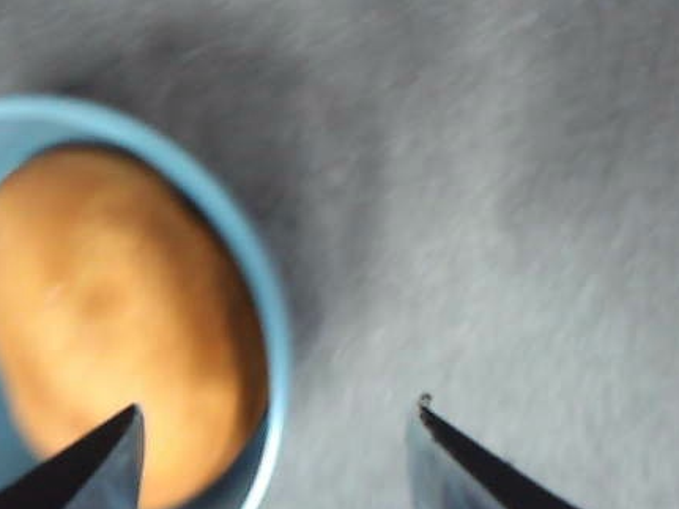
Which direction of camera yaw, right or left, would bring the lumpy orange-brown potato closer to the middle of the image?
left
For someone behind the camera facing the same way, is the lumpy orange-brown potato on their right-hand side?
no
